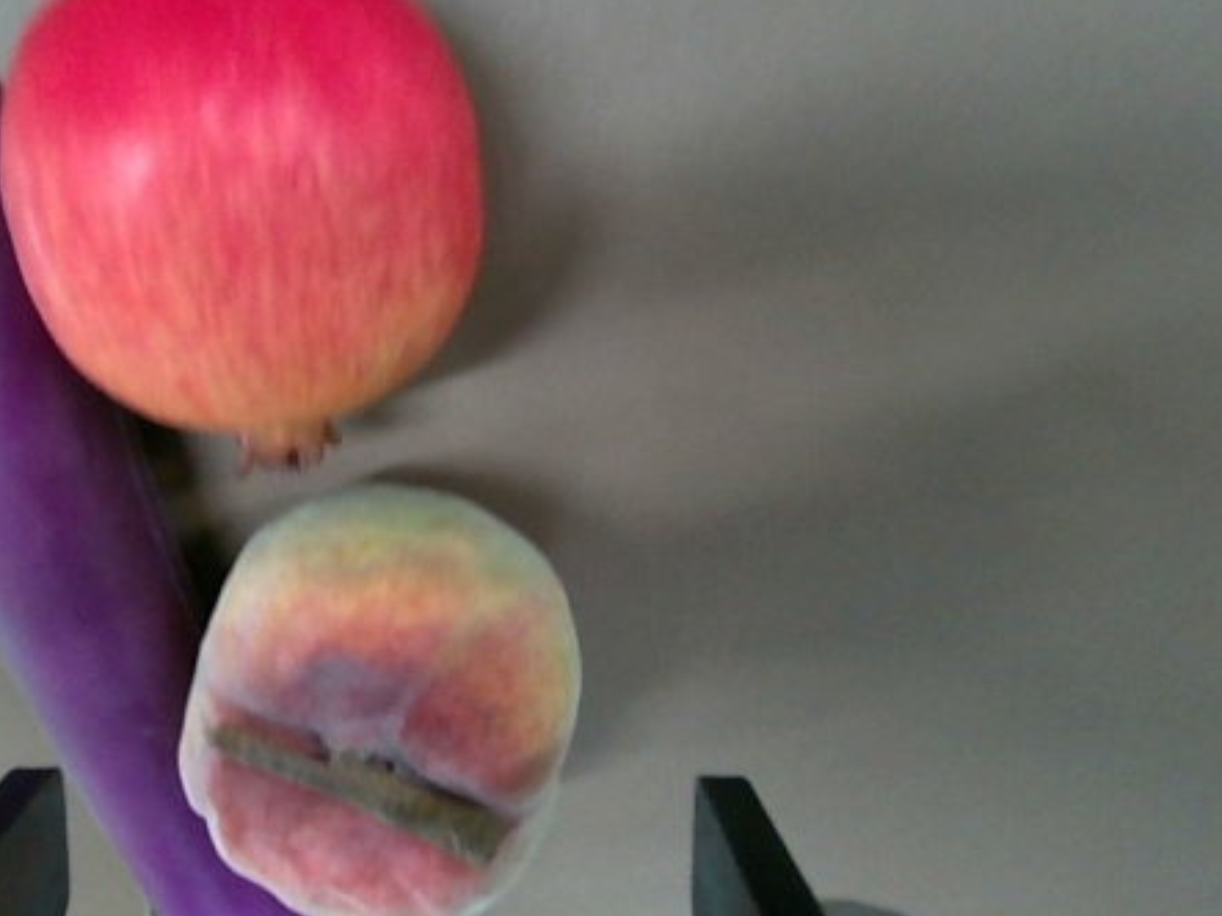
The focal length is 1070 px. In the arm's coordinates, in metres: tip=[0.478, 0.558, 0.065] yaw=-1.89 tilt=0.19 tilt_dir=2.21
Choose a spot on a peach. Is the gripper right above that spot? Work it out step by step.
Peach: at (382, 704)
Where the gripper would land: (398, 765)
Error right in the picture: about -0.003 m
Error up in the picture: about 0.011 m
Picture right, in the arm's axes = (cos(yaw), sin(yaw)) = (cos(-1.89), sin(-1.89)) = (-0.314, -0.949)
Picture up, in the arm's axes = (-sin(yaw), cos(yaw)) = (0.949, -0.314)
Move = error right * picture right + error up * picture up = -0.003 * (-0.314, -0.949) + 0.011 * (0.949, -0.314) = (0.011, -0.001) m
New position = tip + move = (0.478, 0.558) + (0.011, -0.001) = (0.489, 0.557) m
Length of the move = sqrt(0.011^2 + (-0.001)^2) = 0.011 m
Lined up (within 0.02 m)? 0.011 < 0.02, so yes
